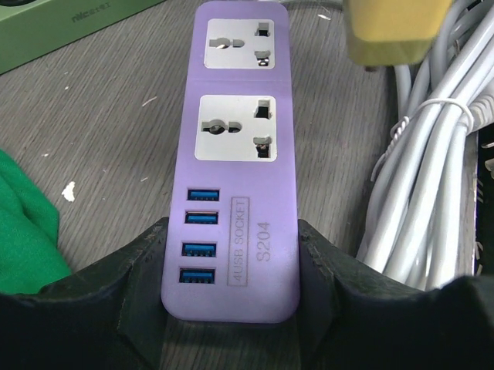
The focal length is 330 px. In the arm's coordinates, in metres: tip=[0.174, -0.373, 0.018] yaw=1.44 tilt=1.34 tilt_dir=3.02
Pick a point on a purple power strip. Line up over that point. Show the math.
Purple power strip: pixel (230, 283)
Spot straight below the gripper: (230, 227)
Gap right in the picture ≈ 0.002 m
Gap up in the picture ≈ -0.029 m
Picture right, in the arm's axes = (cos(yaw), sin(yaw)) = (cos(1.44), sin(1.44)) = (0.130, 0.991)
Picture up, in the arm's axes = (-sin(yaw), cos(yaw)) = (-0.991, 0.130)
Move = gap right * picture right + gap up * picture up = 0.002 * (0.130, 0.991) + (-0.029) * (-0.991, 0.130) = (0.029, -0.002) m
New position = tip + move = (0.174, -0.373) + (0.029, -0.002) = (0.203, -0.375) m
Length of the move = sqrt(0.029^2 + (-0.002)^2) = 0.029 m
Lined up before moving (within 0.02 m)? 0.029 >= 0.02, so no
